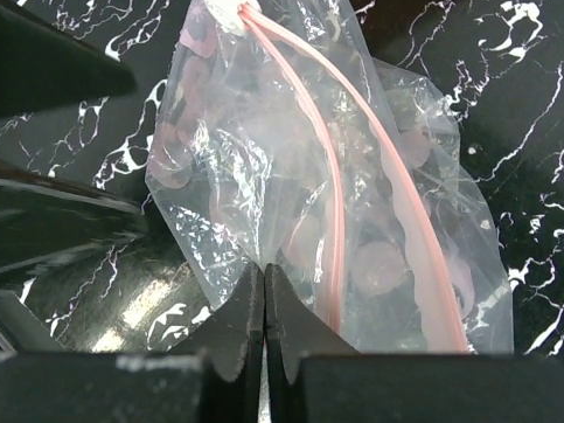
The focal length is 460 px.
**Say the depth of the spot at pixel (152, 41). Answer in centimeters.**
I'd say 34.3cm.

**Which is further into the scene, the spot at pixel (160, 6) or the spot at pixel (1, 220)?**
The more distant is the spot at pixel (160, 6).

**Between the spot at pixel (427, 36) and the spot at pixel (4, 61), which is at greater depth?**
The spot at pixel (427, 36) is further away.

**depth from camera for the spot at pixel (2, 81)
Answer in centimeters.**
That's 19.5cm.

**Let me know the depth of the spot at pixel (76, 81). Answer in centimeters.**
Maybe 20.3cm.

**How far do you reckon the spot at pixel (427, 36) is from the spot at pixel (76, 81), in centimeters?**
About 23.2cm apart.

